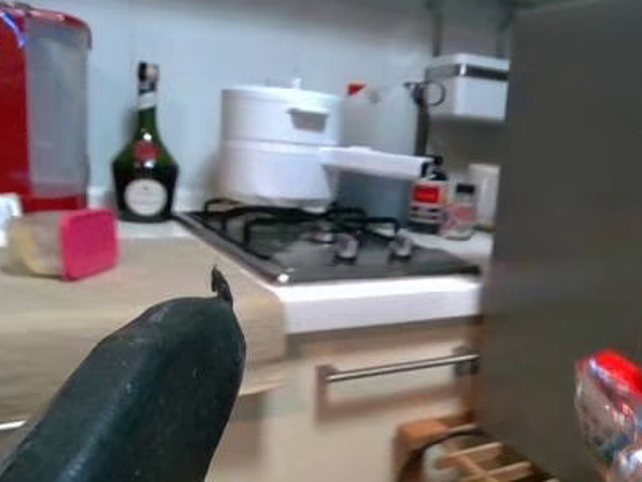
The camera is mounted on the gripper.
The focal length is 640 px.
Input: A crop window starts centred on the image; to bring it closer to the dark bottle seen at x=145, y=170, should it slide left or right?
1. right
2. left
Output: 2.
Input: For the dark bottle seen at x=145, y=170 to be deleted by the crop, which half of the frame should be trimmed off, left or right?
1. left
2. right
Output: 1.
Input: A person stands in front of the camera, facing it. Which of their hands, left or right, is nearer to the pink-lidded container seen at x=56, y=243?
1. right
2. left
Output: 1.
